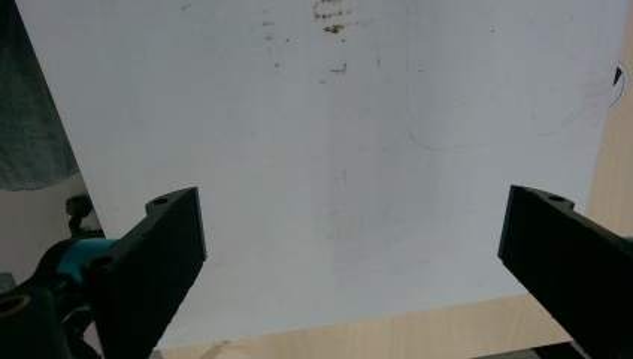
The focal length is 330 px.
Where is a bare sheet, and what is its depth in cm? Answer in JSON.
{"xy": [336, 186], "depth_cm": 32.4}
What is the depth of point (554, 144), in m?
0.336
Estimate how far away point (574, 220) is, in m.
0.075
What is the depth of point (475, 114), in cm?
31.5
